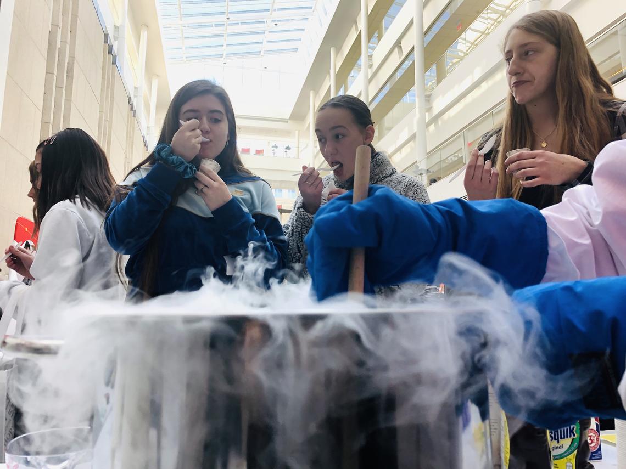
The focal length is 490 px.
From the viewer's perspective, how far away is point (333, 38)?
1180 centimetres

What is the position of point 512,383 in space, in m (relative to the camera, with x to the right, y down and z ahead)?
(0.12, 0.09, 0.29)

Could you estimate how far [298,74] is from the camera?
16641 millimetres

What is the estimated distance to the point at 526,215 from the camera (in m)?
0.37

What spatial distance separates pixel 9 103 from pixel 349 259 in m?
3.30

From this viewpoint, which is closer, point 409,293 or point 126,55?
point 409,293

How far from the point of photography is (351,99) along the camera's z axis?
1.24 meters

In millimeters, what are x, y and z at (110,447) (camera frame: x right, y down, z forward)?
(-123, 129, 295)

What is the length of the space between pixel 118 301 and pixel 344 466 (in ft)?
0.66

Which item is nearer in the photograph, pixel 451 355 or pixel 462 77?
pixel 451 355

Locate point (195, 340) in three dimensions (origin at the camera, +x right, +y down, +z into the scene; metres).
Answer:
(-0.06, 0.06, 0.27)

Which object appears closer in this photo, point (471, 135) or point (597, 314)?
point (597, 314)

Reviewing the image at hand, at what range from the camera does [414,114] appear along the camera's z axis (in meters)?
7.98

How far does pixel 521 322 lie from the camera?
29 cm

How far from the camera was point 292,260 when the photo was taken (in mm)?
1097

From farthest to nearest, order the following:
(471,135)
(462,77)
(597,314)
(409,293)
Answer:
1. (462,77)
2. (471,135)
3. (409,293)
4. (597,314)

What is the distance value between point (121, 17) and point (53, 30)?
3.93 m

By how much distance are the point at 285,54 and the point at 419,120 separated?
32.6 ft

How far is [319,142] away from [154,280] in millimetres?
546

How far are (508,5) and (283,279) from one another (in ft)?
19.4

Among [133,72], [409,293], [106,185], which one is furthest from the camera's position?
[133,72]

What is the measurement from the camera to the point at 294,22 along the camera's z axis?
13367 mm

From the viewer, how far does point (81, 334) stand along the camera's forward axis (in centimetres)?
28
